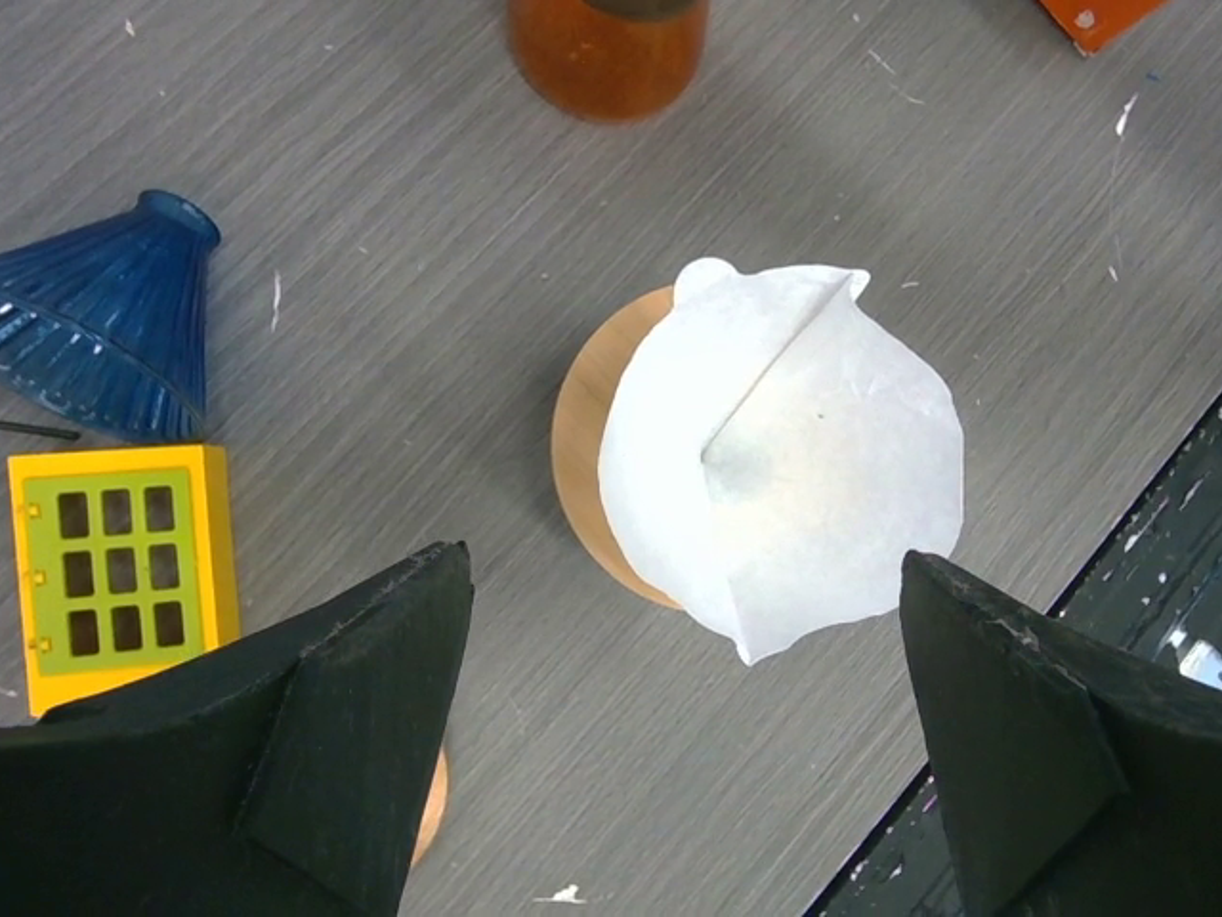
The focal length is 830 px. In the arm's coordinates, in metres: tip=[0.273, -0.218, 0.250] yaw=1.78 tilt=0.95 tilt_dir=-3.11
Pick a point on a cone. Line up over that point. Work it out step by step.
Cone: at (69, 314)
Where the gripper would land: (628, 548)
Offset right in the picture: about -0.167 m
Offset up in the picture: about 0.072 m
Picture right, in the arm's axes = (cos(yaw), sin(yaw)) = (cos(1.78), sin(1.78)) = (-0.208, 0.978)
Picture up, in the arm's axes = (-sin(yaw), cos(yaw)) = (-0.978, -0.208)
Move = offset right * picture right + offset up * picture up = -0.167 * (-0.208, 0.978) + 0.072 * (-0.978, -0.208) = (-0.036, -0.178) m
New position = tip + move = (0.273, -0.218) + (-0.036, -0.178) = (0.237, -0.396) m
Length of the move = sqrt((-0.036)^2 + (-0.178)^2) = 0.182 m
Already lined up (within 0.02 m)? 0.182 >= 0.02, so no
